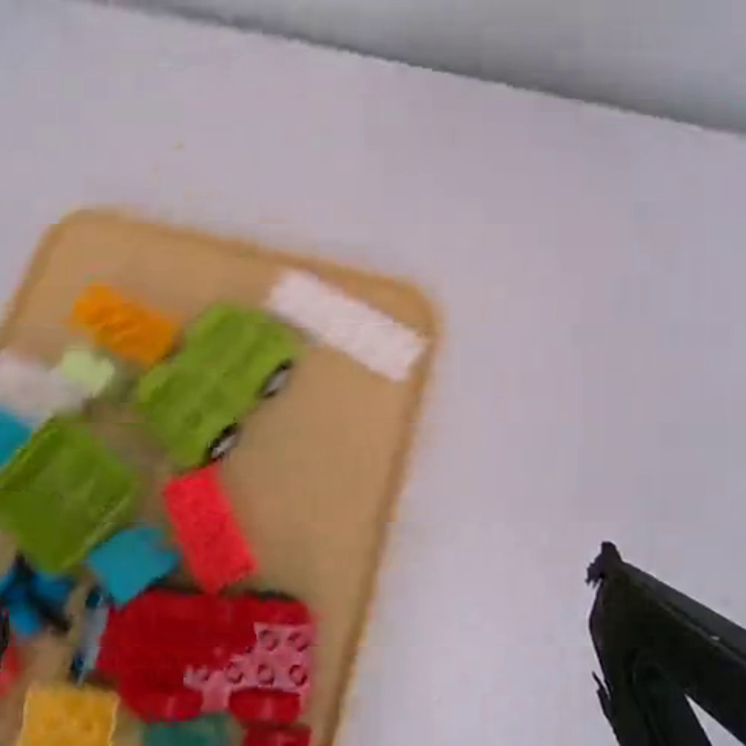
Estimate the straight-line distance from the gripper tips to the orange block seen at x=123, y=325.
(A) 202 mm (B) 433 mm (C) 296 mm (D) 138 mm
C
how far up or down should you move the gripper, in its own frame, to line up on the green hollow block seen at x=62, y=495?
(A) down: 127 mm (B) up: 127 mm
A
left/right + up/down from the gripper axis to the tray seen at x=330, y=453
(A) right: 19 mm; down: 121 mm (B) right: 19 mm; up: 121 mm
A
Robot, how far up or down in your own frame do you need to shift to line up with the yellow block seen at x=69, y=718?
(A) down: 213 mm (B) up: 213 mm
A
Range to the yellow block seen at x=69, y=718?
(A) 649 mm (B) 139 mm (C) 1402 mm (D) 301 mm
D
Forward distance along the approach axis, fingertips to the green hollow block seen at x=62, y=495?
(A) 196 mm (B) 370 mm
A
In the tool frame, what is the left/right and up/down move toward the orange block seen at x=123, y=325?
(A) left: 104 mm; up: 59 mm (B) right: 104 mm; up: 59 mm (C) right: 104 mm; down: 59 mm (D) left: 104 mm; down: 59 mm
D
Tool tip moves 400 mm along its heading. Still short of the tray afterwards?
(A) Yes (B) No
B
